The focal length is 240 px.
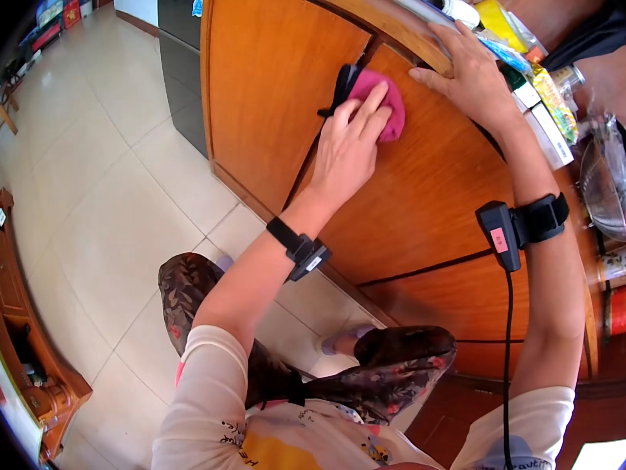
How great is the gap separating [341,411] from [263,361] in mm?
185

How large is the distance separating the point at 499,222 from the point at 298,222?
225 mm

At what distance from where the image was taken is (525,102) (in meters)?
0.250

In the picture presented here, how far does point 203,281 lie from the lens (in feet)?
1.204

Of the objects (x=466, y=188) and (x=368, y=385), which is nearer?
(x=466, y=188)

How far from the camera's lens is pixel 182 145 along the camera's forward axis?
81.9 centimetres

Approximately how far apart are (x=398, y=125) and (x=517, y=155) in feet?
0.478

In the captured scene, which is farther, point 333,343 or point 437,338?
point 333,343

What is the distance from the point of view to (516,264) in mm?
169

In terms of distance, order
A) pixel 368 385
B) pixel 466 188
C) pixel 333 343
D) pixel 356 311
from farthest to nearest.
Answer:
pixel 356 311
pixel 333 343
pixel 368 385
pixel 466 188

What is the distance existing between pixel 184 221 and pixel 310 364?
0.707 metres

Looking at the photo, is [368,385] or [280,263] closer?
[280,263]

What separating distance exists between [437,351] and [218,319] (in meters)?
0.470

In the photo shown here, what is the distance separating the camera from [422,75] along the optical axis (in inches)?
7.73

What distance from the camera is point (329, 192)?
295 millimetres

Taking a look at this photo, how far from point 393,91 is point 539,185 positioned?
0.637ft

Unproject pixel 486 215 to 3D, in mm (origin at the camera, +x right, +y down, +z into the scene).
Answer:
(158, -18, 179)

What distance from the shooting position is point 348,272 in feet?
2.469

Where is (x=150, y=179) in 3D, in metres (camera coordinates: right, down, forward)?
(-0.658, -0.223, 0.790)

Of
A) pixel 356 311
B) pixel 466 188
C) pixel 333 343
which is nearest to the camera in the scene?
pixel 466 188

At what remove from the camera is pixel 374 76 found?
233mm

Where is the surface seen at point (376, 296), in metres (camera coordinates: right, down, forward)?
(0.220, 0.215, 0.803)

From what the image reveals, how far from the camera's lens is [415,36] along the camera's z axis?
16.9 cm
